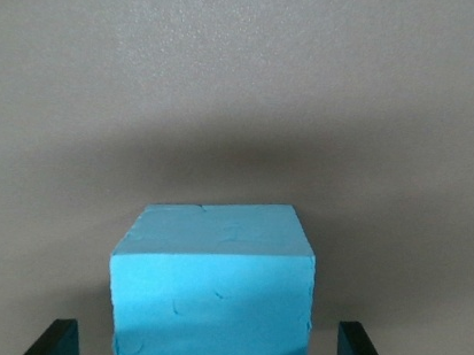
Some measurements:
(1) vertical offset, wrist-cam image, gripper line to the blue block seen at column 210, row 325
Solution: 17 millimetres up.
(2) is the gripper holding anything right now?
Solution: It doesn't look like it; the blue block sits between the two fingertips with visible gaps on both sides.
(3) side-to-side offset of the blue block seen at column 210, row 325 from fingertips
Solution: 2 millimetres to the right.
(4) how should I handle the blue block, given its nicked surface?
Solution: Squeeze gently, on opposite flat sides.
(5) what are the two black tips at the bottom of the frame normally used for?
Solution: They look like gripper fingertips, used to grasp and hold objects.
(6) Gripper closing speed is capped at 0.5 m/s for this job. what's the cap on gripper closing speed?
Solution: 0.5 m/s
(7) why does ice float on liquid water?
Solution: Ice is less dense than liquid water because its molecules are spaced further apart in the crystal.
